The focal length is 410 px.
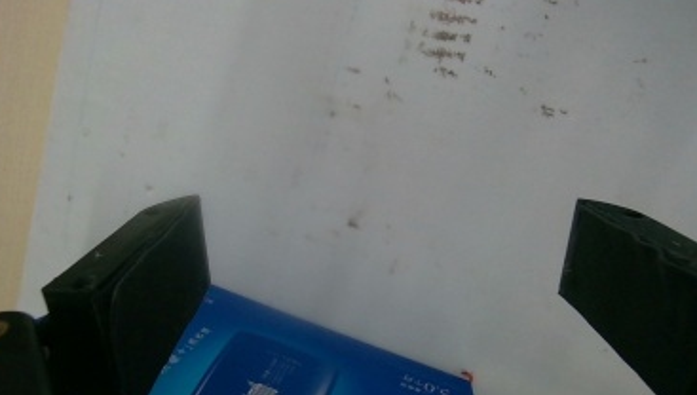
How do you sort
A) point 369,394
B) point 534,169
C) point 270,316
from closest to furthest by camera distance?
point 369,394 → point 534,169 → point 270,316

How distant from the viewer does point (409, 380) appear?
26.6 centimetres

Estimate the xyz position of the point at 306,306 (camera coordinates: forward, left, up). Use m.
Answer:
(0.299, 0.030, -0.079)

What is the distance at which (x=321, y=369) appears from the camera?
24.7cm

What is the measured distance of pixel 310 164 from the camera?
285 mm

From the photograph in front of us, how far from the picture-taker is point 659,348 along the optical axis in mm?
69

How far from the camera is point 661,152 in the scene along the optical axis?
0.25 metres

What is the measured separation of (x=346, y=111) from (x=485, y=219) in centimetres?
11.7

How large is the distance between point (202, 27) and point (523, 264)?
271mm

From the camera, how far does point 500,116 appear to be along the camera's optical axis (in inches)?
10.36

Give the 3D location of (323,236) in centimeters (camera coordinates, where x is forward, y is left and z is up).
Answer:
(29.0, 1.7, -2.7)

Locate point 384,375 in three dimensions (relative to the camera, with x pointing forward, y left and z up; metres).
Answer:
(0.263, -0.023, -0.114)

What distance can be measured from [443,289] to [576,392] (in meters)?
0.11

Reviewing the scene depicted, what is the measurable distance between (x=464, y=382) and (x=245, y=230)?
18.7 cm

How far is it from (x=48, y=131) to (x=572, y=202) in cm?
37.9

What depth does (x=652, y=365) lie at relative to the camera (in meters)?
0.07

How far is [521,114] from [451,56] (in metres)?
0.06

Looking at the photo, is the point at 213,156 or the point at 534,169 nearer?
the point at 534,169

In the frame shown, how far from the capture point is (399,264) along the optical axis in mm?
285

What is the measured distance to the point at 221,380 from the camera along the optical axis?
8.27 inches

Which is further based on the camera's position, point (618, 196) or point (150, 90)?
point (150, 90)

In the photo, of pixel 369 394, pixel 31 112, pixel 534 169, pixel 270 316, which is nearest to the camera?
pixel 369 394

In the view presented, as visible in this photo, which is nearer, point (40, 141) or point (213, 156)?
point (213, 156)
